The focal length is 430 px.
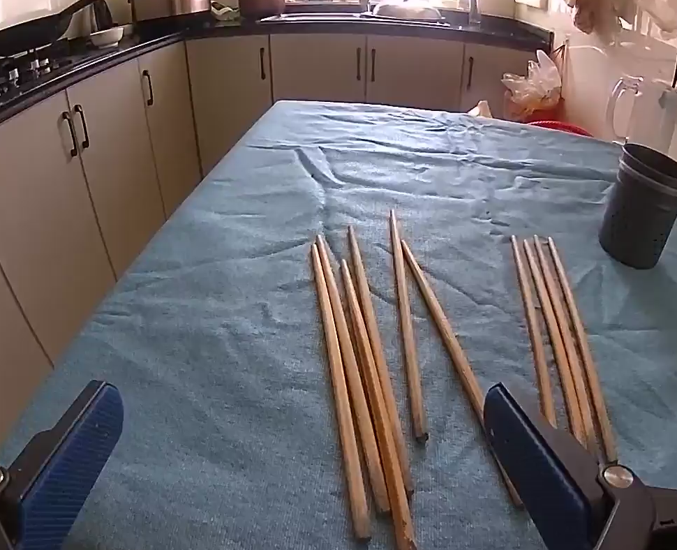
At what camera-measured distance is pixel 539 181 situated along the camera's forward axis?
19.00 inches

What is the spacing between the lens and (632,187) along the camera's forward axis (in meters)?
0.323

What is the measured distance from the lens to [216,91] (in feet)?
5.220

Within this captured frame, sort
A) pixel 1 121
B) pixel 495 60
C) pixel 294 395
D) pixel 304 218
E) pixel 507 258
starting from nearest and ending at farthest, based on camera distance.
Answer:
pixel 294 395
pixel 507 258
pixel 304 218
pixel 1 121
pixel 495 60

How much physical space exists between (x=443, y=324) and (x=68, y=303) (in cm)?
110.2

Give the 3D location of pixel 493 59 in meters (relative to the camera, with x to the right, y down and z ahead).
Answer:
(0.593, -0.793, 1.386)

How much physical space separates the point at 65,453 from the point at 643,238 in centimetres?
44.3

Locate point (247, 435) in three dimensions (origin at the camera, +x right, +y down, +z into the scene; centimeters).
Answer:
(-4.8, 8.6, 21.5)

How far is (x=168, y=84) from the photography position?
141.1cm

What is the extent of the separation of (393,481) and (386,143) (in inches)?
17.98

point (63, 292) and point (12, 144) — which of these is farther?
point (63, 292)

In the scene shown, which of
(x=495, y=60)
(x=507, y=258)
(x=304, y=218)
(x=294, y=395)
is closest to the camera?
(x=294, y=395)

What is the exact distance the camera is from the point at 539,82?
119.7 centimetres

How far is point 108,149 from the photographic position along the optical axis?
3.664ft

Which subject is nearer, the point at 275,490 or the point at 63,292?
the point at 275,490

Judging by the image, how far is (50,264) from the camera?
36.57 inches

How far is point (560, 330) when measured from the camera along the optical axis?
0.281 meters

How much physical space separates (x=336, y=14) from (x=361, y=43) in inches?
14.08

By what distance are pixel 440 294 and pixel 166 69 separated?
4.861 feet

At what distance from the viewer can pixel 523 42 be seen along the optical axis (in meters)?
1.323

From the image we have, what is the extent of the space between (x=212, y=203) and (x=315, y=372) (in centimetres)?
23.1

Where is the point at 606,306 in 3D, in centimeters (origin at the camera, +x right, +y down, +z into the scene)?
(22.4, 2.7, 30.8)

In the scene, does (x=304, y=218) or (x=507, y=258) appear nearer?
(x=507, y=258)
